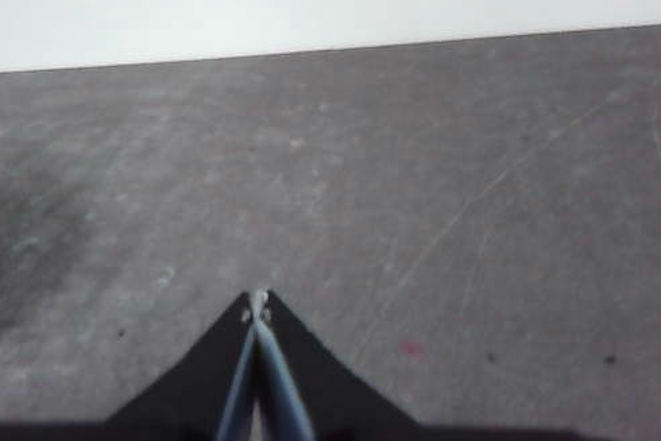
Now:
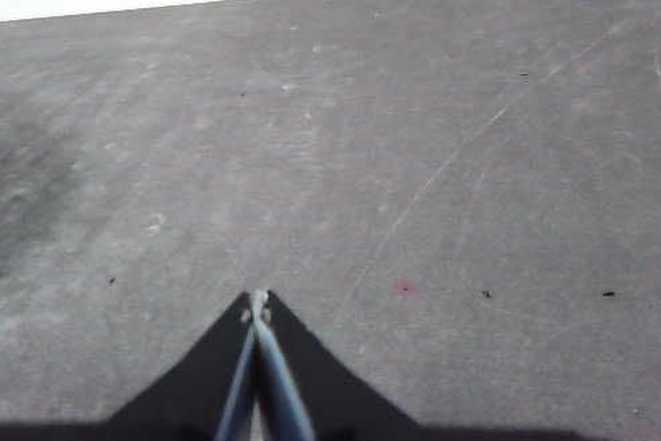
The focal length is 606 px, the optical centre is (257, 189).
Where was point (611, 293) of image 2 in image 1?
[612, 360]
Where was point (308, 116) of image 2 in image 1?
[315, 173]
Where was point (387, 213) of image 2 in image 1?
[393, 273]
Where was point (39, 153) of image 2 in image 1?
[53, 202]
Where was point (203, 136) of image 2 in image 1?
[212, 190]
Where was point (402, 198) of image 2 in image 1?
[407, 258]
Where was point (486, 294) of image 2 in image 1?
[490, 357]
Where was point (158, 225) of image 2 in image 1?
[168, 278]
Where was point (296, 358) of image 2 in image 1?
on the gripper
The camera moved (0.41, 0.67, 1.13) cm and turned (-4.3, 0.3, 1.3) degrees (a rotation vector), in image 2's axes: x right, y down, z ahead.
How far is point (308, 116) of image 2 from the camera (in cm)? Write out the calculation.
In image 1: (315, 173)
Lens distortion: small
Corrected for the turn = (315, 173) rotated by (4.3, -0.3, -1.3) degrees = (311, 126)
Shift in y = 126 - 116 = 10 px
Pixels from centre = 126 - 189 = -63 px
Depth = (focal length * move down - pixels from centre * move ahead) / shift = (606 * 0.67 - (-63) * 1.13) / 10 = (406.02 - (-71.19)) / 10 = 477.21 / 10 = 47.7 cm
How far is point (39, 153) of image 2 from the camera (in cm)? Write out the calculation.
In image 1: (53, 202)
Lens distortion: small
Corrected for the turn = (53, 202) rotated by (4.3, -0.3, -1.3) degrees = (49, 161)
Shift in x = 49 - 39 = 10 px
Pixels from centre = 49 - 257 = -208 px
Depth = (focal length * move right - pixels from centre * move ahead) / shift = (606 * 0.41 - (-208) * 1.13) / 10 = (248.46 - (-235.04)) / 10 = 483.5 / 10 = 48.4 cm
